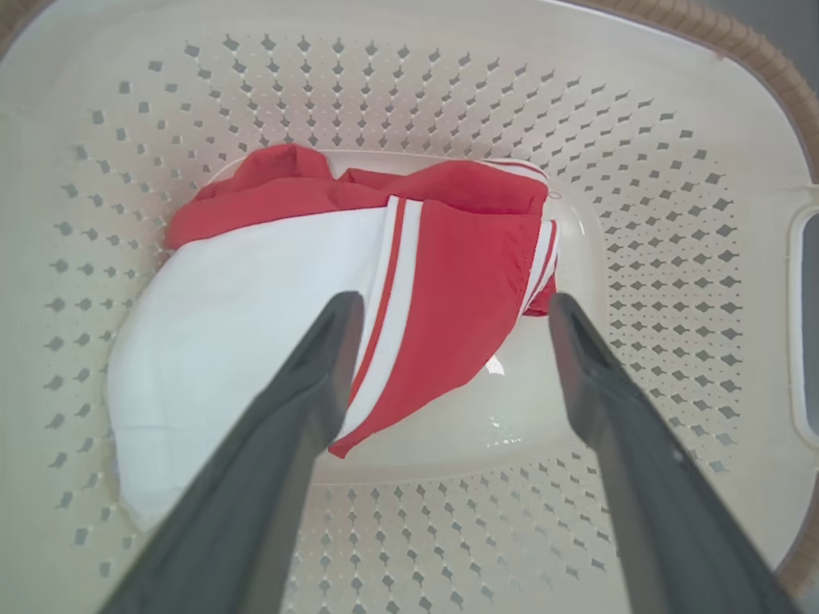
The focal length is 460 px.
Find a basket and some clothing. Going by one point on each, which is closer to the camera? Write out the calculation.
Basket: pixel (159, 48), depth ≈ 15.0 cm
Clothing: pixel (431, 239), depth ≈ 20.5 cm
Depths: 15.0 < 20.5
Closer: basket
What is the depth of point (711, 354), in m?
0.223
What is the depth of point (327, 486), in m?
0.252
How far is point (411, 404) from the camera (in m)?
0.205
